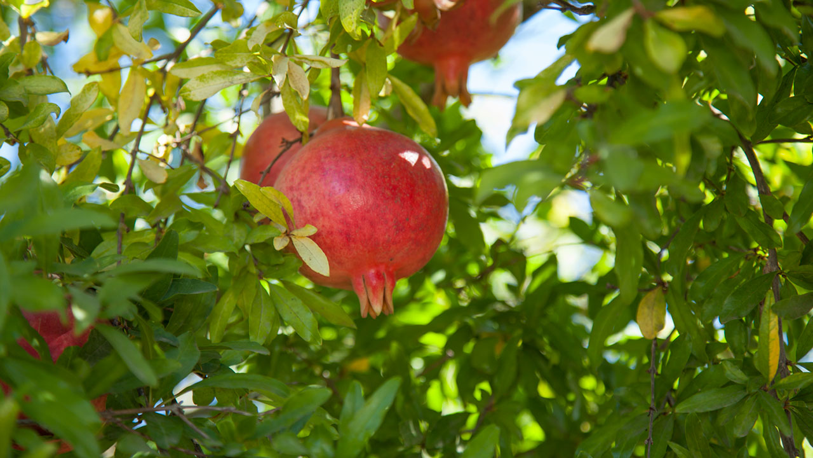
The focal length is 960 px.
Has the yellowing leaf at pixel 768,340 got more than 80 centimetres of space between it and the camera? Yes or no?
no
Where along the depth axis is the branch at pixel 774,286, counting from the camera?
52.7 centimetres
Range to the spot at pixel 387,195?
51.8 centimetres
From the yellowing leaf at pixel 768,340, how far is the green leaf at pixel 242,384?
27.4 centimetres
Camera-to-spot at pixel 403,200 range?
52.1 centimetres
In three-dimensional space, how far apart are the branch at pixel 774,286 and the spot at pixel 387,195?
21.8 centimetres
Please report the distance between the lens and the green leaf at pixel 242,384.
47.8 centimetres
